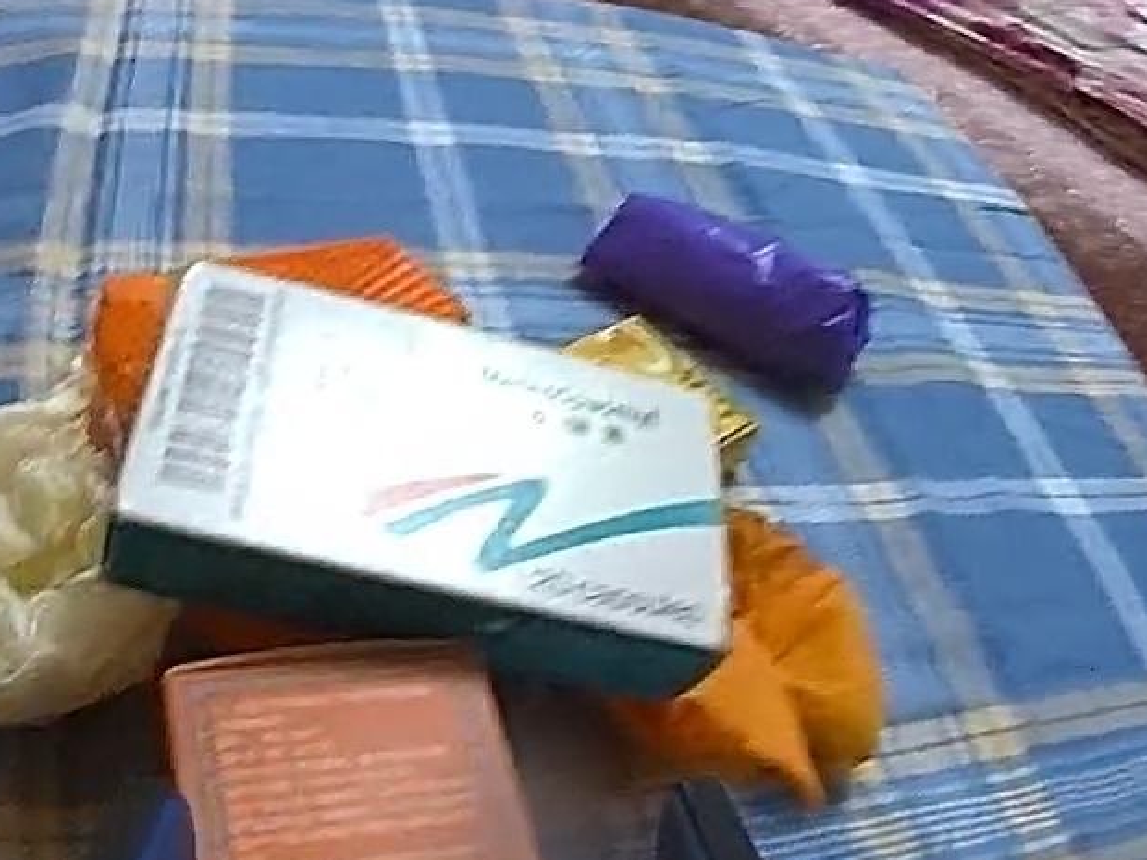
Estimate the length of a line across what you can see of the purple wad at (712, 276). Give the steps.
Real size: about 7.4 cm
Endpoints: (606, 222), (859, 351)
Apparent size = sqrt((859 - 606)^2 + (351 - 222)^2) = 284 px
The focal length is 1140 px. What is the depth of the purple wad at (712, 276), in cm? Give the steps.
Depth = focal length * real size / apparent size = 1140 * 7.4 / 284 = 29.7 cm
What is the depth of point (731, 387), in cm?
27.9
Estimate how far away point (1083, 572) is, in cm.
26.0
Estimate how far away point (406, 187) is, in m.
0.313
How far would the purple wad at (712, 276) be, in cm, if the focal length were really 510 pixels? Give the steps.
Depth = focal length * real size / apparent size = 510 * 7.4 / 284 = 13.3 cm
